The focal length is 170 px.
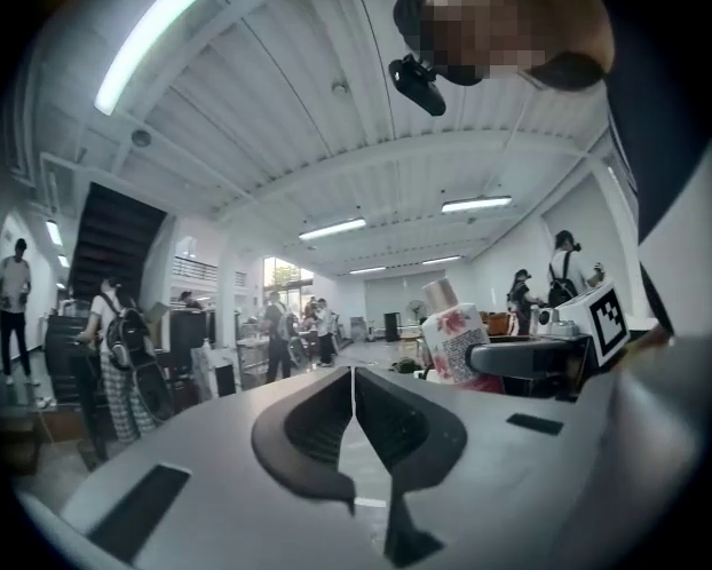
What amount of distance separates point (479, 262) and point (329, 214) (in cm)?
485.3

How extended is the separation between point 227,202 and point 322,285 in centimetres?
401.5

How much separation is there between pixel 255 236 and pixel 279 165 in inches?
73.29

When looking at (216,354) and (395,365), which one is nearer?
(216,354)

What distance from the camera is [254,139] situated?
4.235ft

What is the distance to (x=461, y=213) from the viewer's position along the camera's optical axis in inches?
122.40

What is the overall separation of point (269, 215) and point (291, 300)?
2.665m

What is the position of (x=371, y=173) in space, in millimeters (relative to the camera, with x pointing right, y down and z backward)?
(210, -1490, -2069)

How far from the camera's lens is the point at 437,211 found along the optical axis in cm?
308.4

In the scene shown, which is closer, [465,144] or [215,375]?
[465,144]

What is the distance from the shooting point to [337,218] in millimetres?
3130

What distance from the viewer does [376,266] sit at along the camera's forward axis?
4.929m

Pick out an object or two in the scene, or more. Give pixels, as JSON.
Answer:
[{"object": "bottle", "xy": [452, 341]}]

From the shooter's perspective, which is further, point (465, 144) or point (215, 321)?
point (215, 321)

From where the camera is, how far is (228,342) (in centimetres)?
229.7

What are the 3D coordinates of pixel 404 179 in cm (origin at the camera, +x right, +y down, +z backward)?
(70.1, -151.4, -220.5)

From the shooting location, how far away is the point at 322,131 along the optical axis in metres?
1.373

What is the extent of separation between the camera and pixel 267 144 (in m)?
1.403
